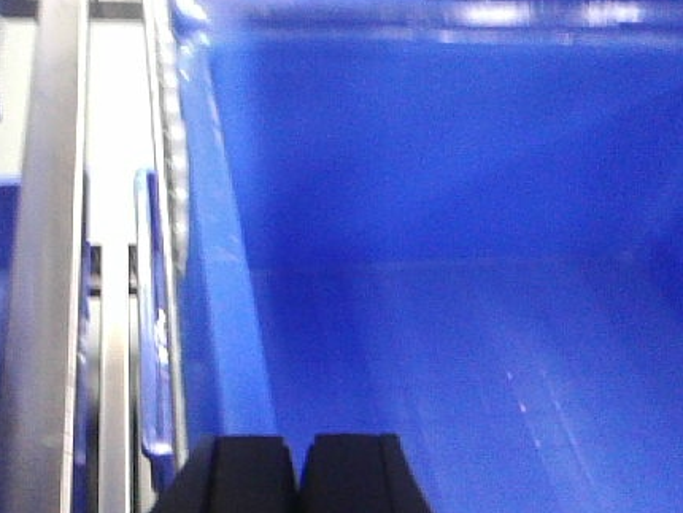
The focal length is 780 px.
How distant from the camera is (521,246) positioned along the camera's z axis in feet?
1.69

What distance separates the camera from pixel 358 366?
1.443 ft

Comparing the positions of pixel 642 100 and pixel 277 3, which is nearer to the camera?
pixel 642 100

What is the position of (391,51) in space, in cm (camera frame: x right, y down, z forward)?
(2.5, -10.3, 39.8)

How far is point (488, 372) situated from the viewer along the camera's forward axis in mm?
450

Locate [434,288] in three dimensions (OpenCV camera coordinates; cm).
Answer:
(5.8, 2.0, 49.3)

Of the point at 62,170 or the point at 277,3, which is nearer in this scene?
the point at 62,170

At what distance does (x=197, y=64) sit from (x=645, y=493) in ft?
1.00

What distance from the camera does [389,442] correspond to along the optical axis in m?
0.11

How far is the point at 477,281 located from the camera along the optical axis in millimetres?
502

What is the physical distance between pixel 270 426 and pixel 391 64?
0.23 m

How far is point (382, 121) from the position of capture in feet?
1.39

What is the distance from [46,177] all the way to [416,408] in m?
0.27

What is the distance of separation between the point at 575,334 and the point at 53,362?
30.0cm

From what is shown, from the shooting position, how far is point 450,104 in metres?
0.43

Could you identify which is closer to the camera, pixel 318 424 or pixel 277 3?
pixel 318 424

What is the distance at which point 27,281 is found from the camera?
420mm

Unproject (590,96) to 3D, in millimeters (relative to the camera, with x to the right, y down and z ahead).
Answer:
(136, -88, 444)

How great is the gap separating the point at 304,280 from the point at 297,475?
1.235 feet

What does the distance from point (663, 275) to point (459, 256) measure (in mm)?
130

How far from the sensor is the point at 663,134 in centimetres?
47.0
